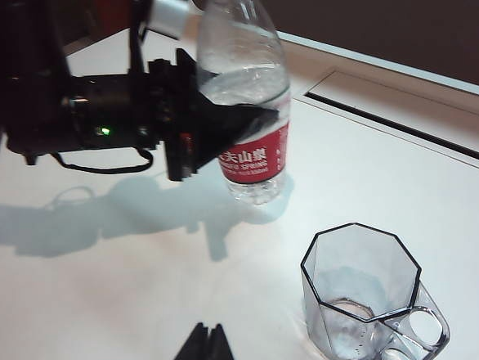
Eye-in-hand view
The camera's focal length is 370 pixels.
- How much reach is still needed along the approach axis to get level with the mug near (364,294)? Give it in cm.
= 18.6
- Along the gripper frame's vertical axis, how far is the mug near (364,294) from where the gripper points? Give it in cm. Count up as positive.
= -17.7
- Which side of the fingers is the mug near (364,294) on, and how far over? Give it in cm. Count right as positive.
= 11.5
